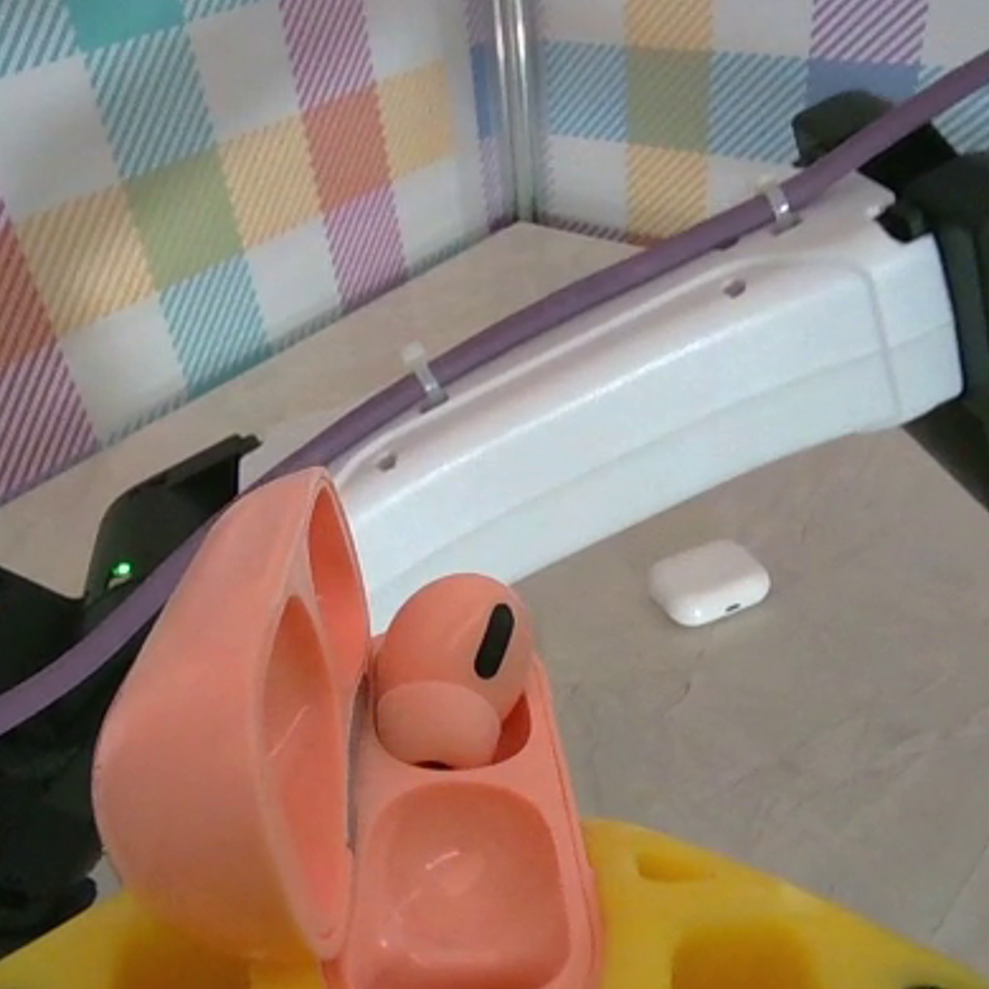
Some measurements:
Q: Seen in the photo, is the earbud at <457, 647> positioned left or right of the salmon-pink pebble-shaped charging case at <259, 817>?
A: right
Q: Relative to the camera, is the salmon-pink pebble-shaped charging case at <259, 817> closer or farther than the earbud?
A: closer
Q: Would the earbud turn out too wide for fingers spreading to 1 inch? (Y/N)
A: N
